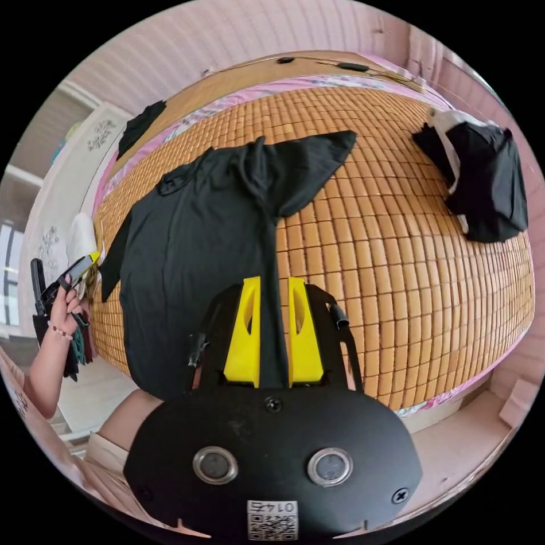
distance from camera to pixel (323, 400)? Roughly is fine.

~0.04 meters

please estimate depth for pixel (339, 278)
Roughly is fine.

~0.27 meters

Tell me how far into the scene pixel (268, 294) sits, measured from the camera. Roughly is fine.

~0.30 meters

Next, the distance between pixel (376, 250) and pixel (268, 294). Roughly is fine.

~0.22 meters

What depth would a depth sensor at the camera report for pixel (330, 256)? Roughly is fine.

~0.28 meters

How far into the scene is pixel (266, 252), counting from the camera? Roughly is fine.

~0.31 meters

